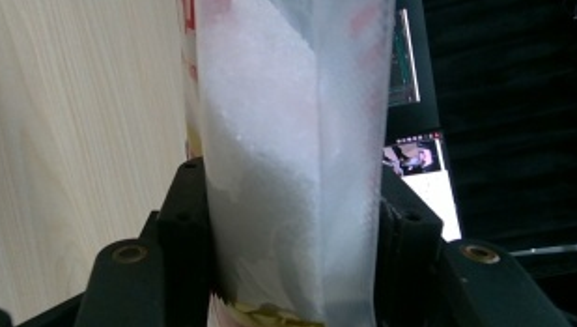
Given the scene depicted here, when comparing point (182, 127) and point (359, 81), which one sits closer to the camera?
point (359, 81)

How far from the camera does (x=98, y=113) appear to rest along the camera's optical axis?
299mm

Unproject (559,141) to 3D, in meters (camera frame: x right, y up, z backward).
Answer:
(1.124, 0.094, -1.816)

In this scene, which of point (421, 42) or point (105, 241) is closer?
point (105, 241)

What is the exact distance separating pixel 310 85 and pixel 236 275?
3.7 cm

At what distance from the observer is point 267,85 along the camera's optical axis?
0.063 m

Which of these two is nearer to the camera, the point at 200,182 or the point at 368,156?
the point at 368,156

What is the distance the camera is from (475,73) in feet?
5.875

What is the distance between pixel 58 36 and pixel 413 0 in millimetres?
1464

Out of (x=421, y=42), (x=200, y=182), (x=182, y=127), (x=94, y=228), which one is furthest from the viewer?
(x=421, y=42)

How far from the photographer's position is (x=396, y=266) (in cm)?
7.8

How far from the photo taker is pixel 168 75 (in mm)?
458

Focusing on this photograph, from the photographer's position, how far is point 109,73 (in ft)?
1.062

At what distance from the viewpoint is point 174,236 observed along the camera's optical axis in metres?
0.073

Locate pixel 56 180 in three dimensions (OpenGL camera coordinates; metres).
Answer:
(-0.144, -0.010, -0.239)

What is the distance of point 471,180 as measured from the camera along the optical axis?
1.876m

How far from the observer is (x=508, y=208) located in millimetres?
1884

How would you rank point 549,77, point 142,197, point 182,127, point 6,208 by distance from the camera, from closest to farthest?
point 6,208 < point 142,197 < point 182,127 < point 549,77

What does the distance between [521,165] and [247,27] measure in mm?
2048

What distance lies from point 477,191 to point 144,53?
5.869ft

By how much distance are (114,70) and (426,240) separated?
0.324 metres

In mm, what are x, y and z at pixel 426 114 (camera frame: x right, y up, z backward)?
(517, 184, -1598)
